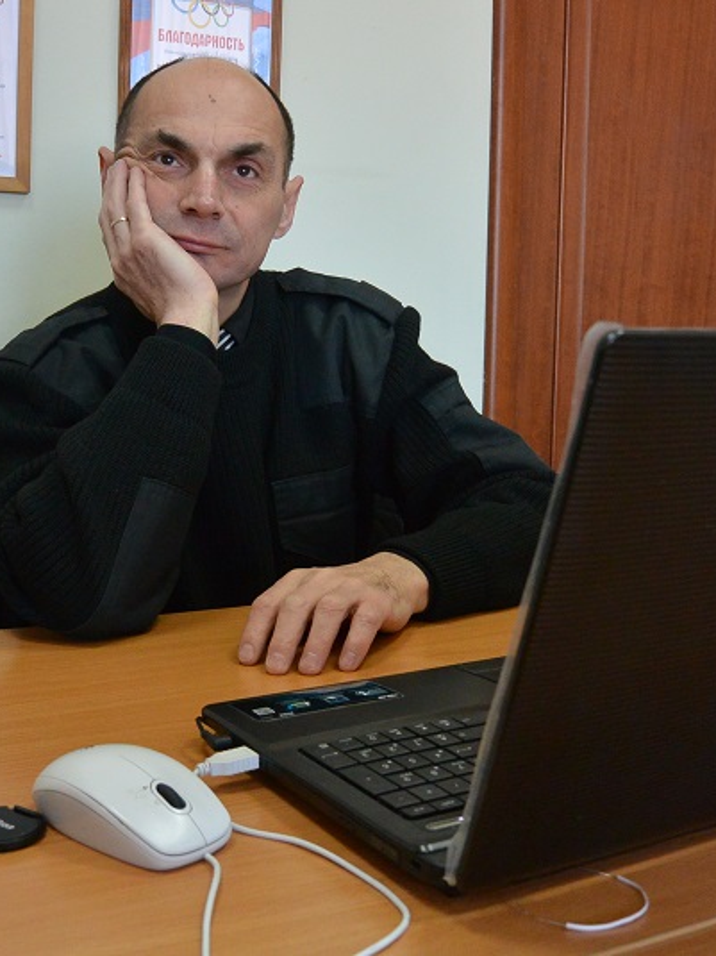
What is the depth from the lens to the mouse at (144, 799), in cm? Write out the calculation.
Edges: (45, 768), (227, 842)
True size across the view: about 9.9 cm
Apparent size = sqrt((227 - 45)^2 + (842 - 768)^2) = 196 px
Focal length: about 1150 px
Depth = focal length * true size / apparent size = 1150 * 9.9 / 196 = 58.1 cm
